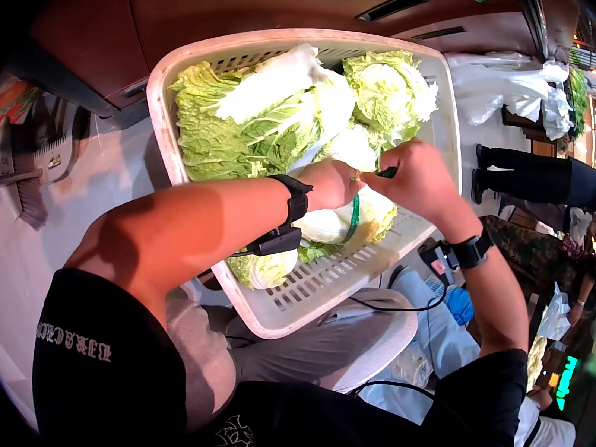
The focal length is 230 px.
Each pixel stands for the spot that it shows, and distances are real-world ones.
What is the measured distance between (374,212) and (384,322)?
0.21 m

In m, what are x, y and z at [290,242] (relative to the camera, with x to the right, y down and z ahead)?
(-0.010, 0.024, 0.291)

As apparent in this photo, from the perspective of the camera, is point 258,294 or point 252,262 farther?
point 258,294

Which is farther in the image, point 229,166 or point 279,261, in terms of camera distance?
point 279,261

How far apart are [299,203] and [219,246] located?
0.11m

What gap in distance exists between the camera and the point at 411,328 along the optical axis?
39.3 cm

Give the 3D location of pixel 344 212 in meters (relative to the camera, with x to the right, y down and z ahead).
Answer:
(0.080, -0.019, 0.389)

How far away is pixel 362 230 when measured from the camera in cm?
40.5

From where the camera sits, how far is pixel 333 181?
0.33 metres

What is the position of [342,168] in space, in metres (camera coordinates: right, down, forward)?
(0.069, -0.087, 0.352)

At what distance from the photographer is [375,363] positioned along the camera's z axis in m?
0.38

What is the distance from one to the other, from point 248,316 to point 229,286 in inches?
2.20

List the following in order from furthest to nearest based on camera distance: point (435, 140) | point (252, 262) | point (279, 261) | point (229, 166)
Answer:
point (435, 140) > point (279, 261) > point (252, 262) > point (229, 166)

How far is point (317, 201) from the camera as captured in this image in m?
0.32

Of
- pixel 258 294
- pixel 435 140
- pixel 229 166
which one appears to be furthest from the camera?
pixel 435 140

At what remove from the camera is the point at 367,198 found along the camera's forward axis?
1.301 feet

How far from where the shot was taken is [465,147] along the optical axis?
3.869ft

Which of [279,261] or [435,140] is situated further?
[435,140]

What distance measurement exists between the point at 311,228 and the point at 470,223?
25.6cm

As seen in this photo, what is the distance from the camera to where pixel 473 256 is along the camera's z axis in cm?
20.9

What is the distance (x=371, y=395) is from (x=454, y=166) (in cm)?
82.6

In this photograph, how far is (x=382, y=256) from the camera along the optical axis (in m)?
0.41

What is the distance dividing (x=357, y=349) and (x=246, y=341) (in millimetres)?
322
